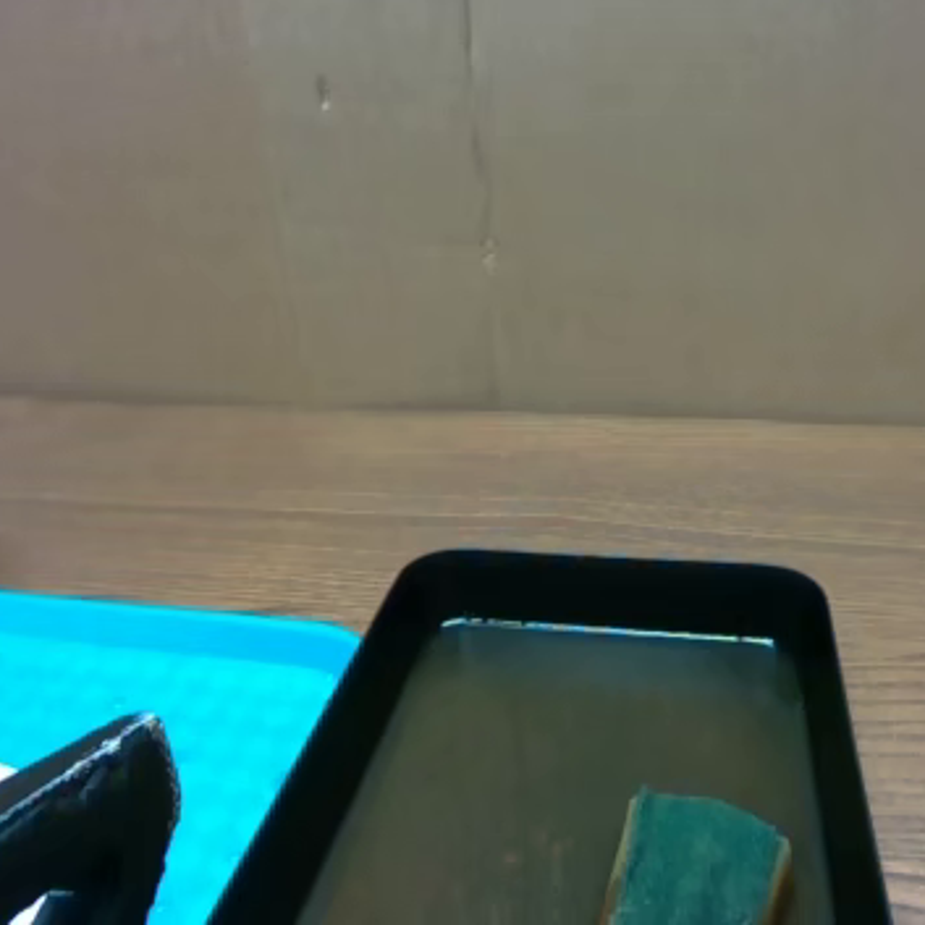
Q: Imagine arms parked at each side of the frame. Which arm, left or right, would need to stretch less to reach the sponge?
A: right
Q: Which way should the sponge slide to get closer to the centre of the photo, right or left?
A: left
